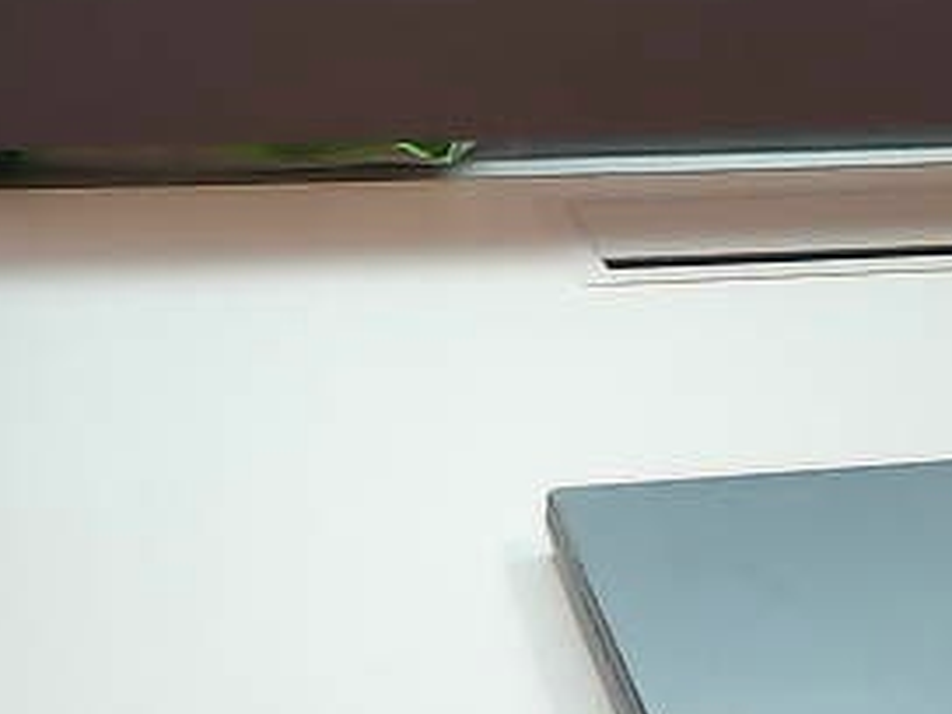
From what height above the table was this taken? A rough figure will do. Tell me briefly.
The lens's height over the table is 24 centimeters.
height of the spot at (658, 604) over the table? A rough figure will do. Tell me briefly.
The spot at (658, 604) is 2 centimeters above the table.
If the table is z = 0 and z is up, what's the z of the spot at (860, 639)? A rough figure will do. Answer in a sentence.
Relative to the table, the height of the spot at (860, 639) is 2 centimeters.
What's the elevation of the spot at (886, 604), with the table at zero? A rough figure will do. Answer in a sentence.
Relative to the table, the height of the spot at (886, 604) is 2 centimeters.
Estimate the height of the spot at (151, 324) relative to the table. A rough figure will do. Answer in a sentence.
Measured up from the table, the spot at (151, 324) is at 0 centimeters.
